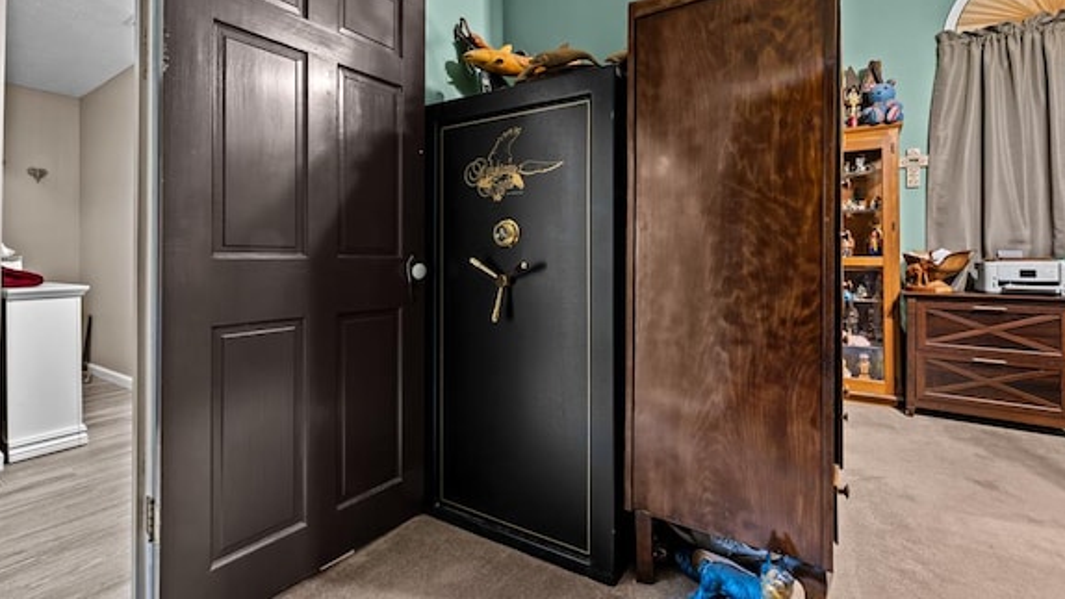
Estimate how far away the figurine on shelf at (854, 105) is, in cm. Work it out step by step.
Endpoints: (854, 87), (850, 127)
True span ≈ 28.7 cm
Apparent span = √((854 − 850)² + (127 − 87)²) = 40 px
Focal length ≈ 510 px
Depth = focal length × true span ÷ apparent span = 510 × 28.7 ÷ 40 = 365.9 cm
